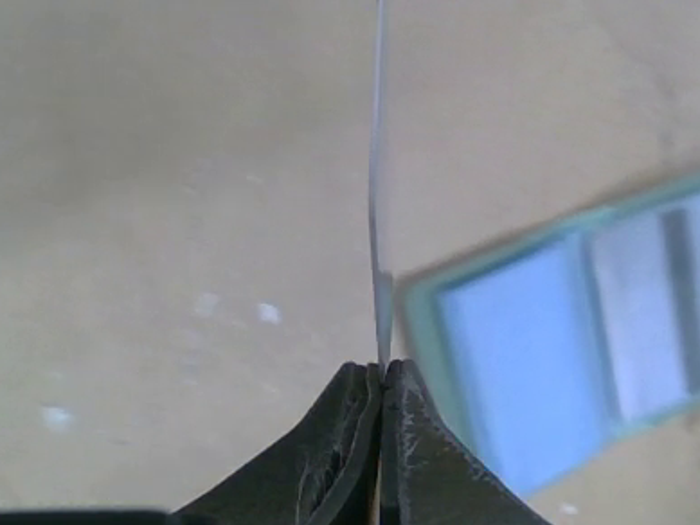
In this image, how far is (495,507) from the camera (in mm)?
77

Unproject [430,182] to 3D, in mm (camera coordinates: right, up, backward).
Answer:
(30, 29, -278)

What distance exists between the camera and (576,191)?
30.6cm

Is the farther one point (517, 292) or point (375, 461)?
point (517, 292)

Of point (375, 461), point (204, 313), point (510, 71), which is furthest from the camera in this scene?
point (510, 71)

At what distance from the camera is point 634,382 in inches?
12.86

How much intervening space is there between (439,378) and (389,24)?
0.423 ft

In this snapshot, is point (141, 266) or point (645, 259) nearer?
point (141, 266)

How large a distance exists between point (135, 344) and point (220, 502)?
171 mm

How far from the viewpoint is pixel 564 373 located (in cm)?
31.1

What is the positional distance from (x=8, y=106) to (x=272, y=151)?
0.077 meters

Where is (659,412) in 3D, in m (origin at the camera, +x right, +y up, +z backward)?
(0.140, -0.068, -0.338)

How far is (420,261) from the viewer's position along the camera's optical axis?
281 millimetres

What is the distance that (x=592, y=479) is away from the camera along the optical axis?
332 millimetres

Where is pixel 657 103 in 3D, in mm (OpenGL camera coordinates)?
(131, 68, -317)

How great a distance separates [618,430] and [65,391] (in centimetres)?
22.3

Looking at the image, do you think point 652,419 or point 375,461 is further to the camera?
point 652,419

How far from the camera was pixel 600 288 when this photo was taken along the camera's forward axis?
12.35 inches

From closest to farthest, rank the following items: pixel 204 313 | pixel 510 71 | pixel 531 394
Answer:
1. pixel 204 313
2. pixel 510 71
3. pixel 531 394

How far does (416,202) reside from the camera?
0.909 feet

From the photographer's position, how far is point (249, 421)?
0.863 feet

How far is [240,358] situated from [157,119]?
0.264 feet

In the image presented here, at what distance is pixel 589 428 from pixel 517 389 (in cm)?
4.5
